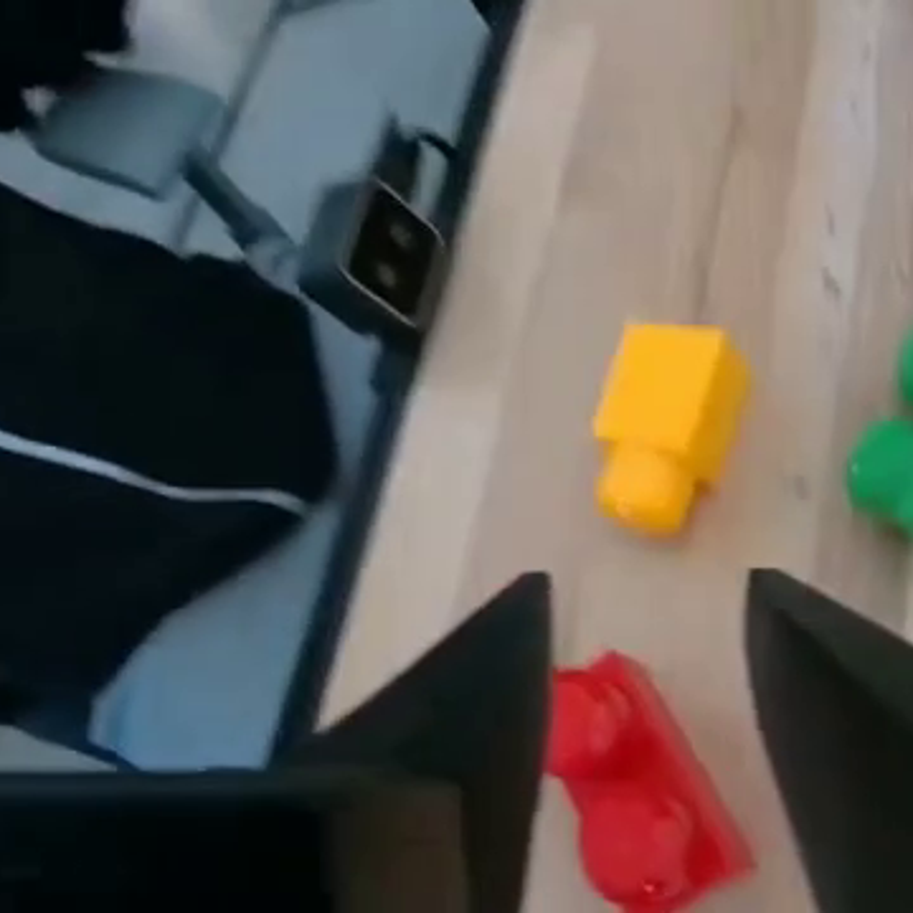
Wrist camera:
1. After a vertical flip (top swapped with bottom), which half of the image would the red two-stud plastic brick at 660,840 be in, left or right?
Right.
2. Moving the red two-stud plastic brick at 660,840 away from the photo's centre by pushing: which side is the pusher on, left or right?
Left.
